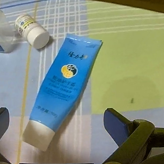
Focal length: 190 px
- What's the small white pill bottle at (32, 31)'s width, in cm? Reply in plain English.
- The real width of the small white pill bottle at (32, 31) is roughly 2.6 cm.
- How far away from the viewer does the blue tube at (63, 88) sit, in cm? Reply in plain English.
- Measured from the camera, the blue tube at (63, 88) is 20.0 cm away.
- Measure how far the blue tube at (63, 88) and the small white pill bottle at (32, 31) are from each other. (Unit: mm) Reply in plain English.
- The blue tube at (63, 88) and the small white pill bottle at (32, 31) are 80 mm apart.
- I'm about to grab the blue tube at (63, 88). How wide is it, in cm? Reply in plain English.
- A gripper closing on the blue tube at (63, 88) needs an opening of about 4.4 cm.
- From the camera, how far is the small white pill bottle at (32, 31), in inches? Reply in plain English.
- In this image, the depth of the small white pill bottle at (32, 31) is roughly 9.1 in.
